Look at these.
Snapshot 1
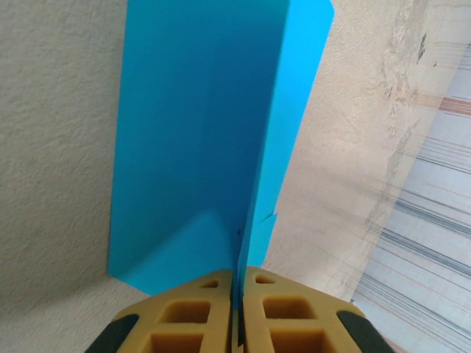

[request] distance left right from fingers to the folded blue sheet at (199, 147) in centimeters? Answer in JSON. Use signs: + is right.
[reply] {"right_cm": -1.0}
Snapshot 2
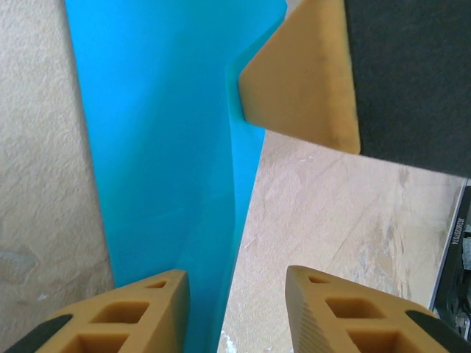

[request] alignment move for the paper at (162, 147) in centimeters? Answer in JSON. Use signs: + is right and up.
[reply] {"right_cm": -2.5, "up_cm": 3.7}
